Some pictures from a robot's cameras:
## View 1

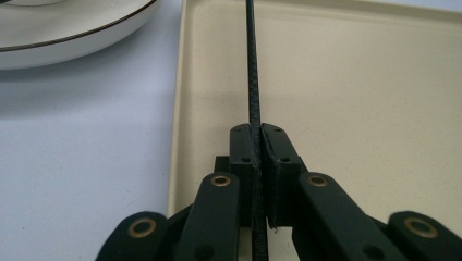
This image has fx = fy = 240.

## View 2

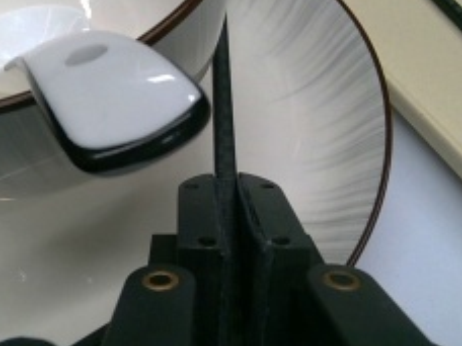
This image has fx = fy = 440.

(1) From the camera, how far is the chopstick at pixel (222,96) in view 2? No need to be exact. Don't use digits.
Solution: five inches
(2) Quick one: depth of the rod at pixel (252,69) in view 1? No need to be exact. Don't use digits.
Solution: five inches
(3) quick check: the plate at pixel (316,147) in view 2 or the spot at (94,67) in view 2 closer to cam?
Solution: the spot at (94,67) in view 2
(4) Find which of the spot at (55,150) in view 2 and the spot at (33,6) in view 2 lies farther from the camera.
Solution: the spot at (33,6) in view 2
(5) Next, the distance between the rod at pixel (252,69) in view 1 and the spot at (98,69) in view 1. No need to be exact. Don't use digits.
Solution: four inches
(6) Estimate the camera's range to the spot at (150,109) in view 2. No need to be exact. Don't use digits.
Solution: two inches
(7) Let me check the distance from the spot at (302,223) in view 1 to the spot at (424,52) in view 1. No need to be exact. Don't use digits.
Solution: nine inches
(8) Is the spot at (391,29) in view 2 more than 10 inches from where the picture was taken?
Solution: no
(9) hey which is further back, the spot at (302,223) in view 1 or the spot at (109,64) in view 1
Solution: the spot at (109,64) in view 1
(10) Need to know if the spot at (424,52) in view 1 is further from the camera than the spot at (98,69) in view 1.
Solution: yes
